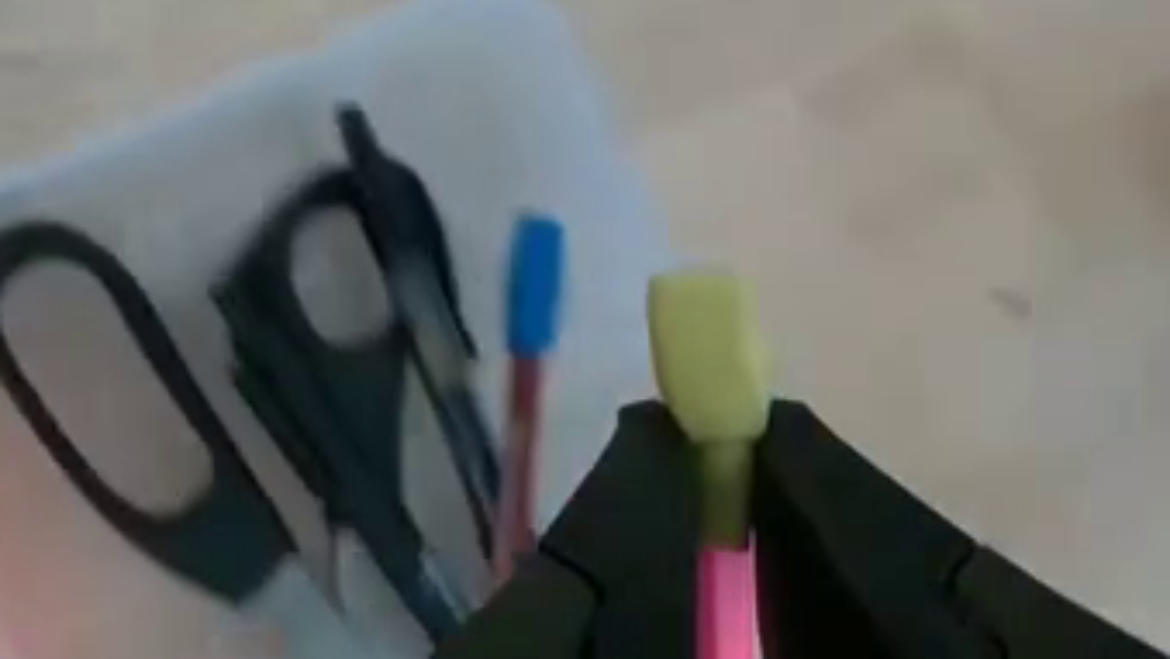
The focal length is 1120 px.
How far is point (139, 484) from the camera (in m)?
0.20
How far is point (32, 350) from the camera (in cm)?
19.9
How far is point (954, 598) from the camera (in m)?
0.07
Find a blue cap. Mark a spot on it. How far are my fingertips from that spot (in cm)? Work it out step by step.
Where the fingertips would meet: at (706, 440), depth ≈ 11.0 cm
Blue cap: at (536, 246), depth ≈ 24.0 cm
Forward = object depth − fingertip depth = 24.0 − 11.0 = 13.0 cm
Right of the fingertips ≈ -2.4 cm
Down from the fingertips ≈ -1.9 cm
Straight-line distance = √(forward² + right² + down²) = √(13.0² + (-2.4)² + (-1.9)²) = 13.4 cm
